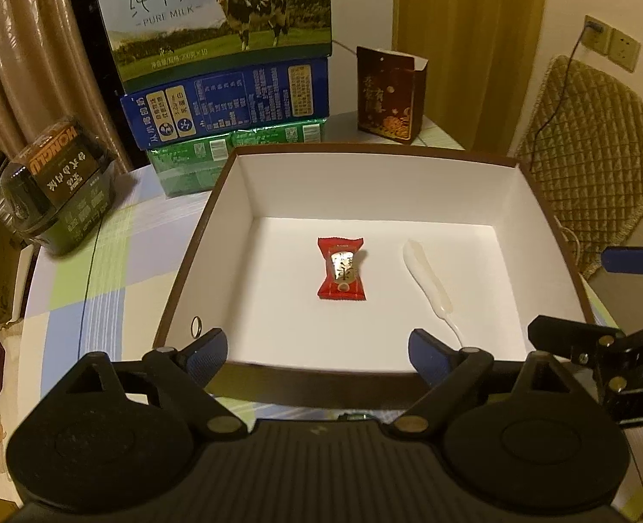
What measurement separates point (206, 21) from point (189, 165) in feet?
0.725

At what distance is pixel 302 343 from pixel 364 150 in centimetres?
22.1

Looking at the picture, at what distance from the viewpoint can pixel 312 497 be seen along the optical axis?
1.66 inches

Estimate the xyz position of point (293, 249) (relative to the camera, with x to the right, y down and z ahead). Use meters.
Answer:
(-0.035, -0.015, 0.401)

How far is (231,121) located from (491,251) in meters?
0.393

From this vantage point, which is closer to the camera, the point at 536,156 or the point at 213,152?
the point at 213,152

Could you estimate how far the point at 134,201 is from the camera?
491 mm

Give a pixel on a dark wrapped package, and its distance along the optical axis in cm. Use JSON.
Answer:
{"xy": [63, 184], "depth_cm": 35.9}

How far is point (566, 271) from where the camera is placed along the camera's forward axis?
0.767 feet

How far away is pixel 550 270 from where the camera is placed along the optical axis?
26.5 centimetres

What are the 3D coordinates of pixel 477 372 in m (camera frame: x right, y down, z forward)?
(0.044, 0.031, 0.079)

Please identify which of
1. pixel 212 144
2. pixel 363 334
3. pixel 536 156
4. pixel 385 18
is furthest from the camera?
pixel 536 156

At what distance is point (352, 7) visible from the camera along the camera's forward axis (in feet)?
2.207

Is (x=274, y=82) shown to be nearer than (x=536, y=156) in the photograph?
Yes

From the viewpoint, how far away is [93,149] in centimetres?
40.8

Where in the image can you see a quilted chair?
(590, 154)

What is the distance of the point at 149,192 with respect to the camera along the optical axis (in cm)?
50.1

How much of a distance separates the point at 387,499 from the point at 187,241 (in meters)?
0.440

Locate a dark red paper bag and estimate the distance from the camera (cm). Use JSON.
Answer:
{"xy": [389, 94], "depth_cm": 47.2}

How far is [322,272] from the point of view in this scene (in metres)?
0.377

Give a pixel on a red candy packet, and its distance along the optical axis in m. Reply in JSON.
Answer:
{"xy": [340, 269], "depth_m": 0.350}
